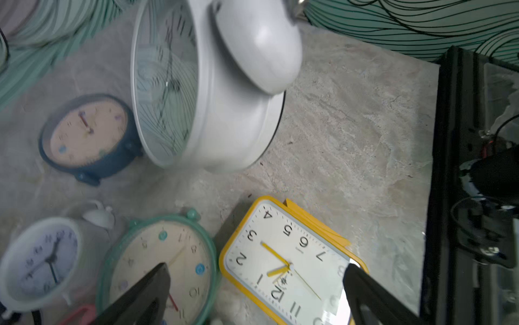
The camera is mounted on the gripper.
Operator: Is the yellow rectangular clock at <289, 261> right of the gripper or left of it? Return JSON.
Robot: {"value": "right"}
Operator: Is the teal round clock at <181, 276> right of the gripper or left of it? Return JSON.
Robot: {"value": "left"}
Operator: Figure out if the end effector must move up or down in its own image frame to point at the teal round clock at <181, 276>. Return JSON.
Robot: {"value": "down"}
